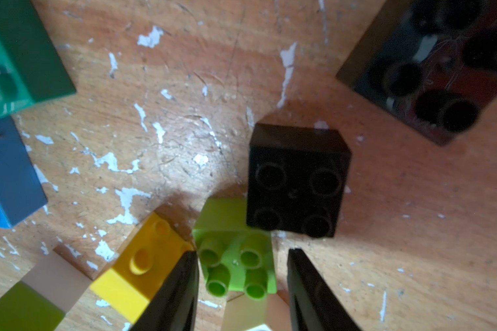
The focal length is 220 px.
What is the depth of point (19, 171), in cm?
11.3
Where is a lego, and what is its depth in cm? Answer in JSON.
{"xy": [298, 158], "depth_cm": 7.1}
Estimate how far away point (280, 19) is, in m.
0.07
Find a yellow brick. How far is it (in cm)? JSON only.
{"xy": [128, 285], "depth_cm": 8.8}
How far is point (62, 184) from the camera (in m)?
0.12
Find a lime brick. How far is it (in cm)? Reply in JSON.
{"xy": [235, 249], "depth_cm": 8.9}
